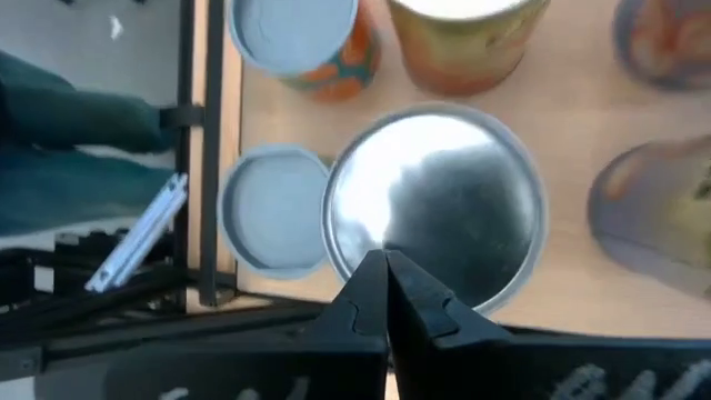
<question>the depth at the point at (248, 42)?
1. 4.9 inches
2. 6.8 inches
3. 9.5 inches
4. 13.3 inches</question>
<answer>2. 6.8 inches</answer>
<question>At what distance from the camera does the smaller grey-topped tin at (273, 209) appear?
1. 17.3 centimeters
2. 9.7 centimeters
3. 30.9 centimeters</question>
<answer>1. 17.3 centimeters</answer>
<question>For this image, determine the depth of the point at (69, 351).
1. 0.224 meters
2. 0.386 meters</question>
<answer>1. 0.224 meters</answer>
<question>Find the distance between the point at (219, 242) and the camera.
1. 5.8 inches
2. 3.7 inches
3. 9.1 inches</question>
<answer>3. 9.1 inches</answer>
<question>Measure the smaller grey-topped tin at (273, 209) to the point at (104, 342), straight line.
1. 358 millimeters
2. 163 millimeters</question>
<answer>2. 163 millimeters</answer>
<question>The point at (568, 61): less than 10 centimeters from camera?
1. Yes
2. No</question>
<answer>2. No</answer>
